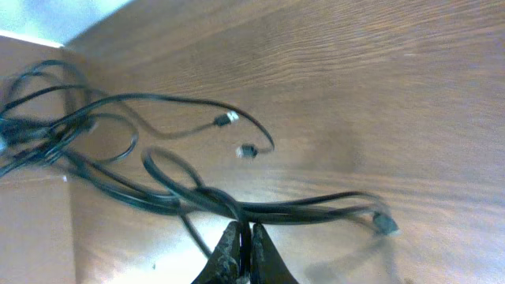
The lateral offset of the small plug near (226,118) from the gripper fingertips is four centimetres to the left.
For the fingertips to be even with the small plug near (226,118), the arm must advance thirty-three centimetres.
